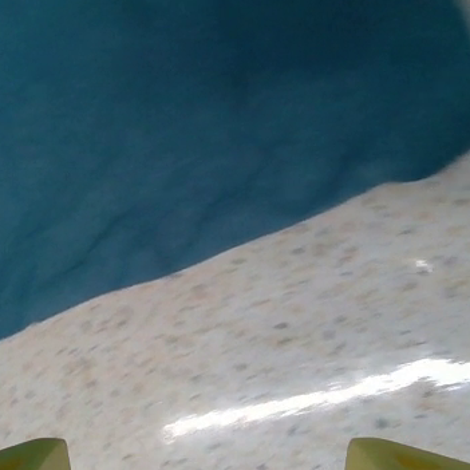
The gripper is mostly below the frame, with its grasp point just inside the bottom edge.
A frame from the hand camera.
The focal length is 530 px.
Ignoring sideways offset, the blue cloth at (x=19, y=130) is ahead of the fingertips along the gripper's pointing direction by 0.106 meters.
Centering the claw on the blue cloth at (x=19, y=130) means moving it 0.061 meters to the left and 0.037 meters up.
